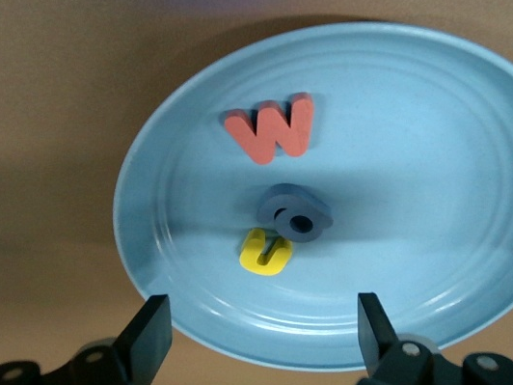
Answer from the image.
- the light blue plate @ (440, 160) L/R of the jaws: Right.
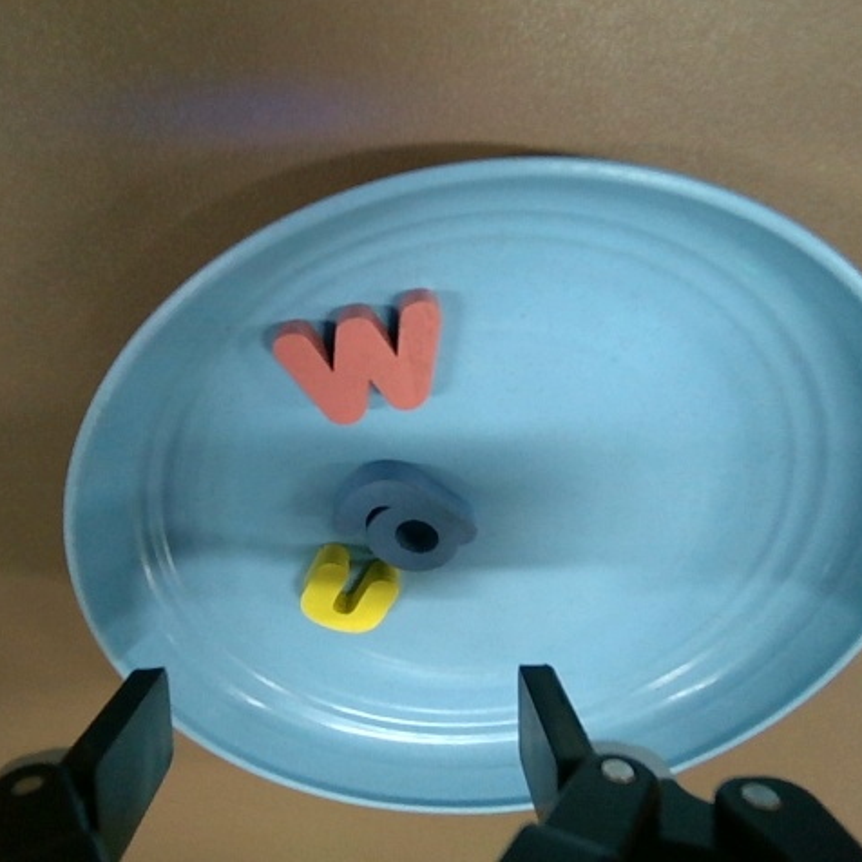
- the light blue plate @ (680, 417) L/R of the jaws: Right.
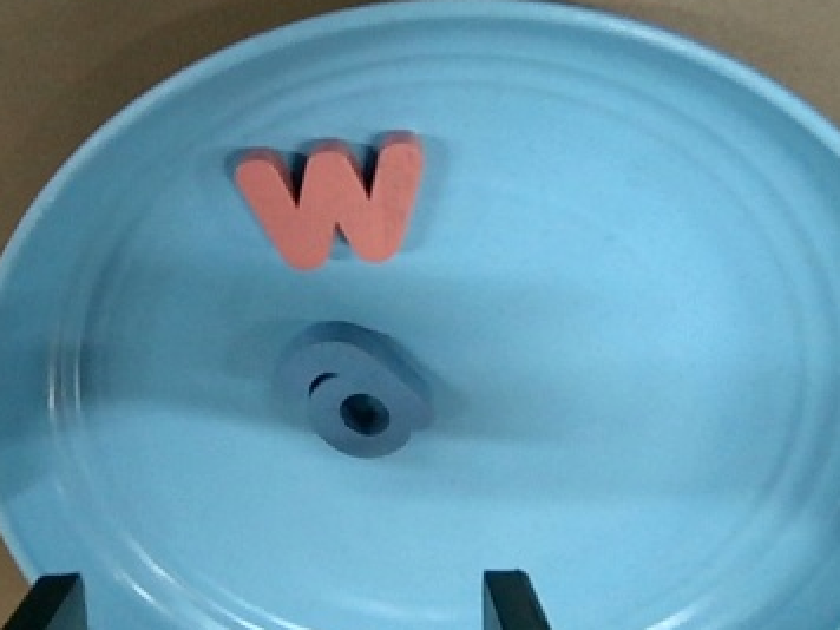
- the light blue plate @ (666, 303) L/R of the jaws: Right.
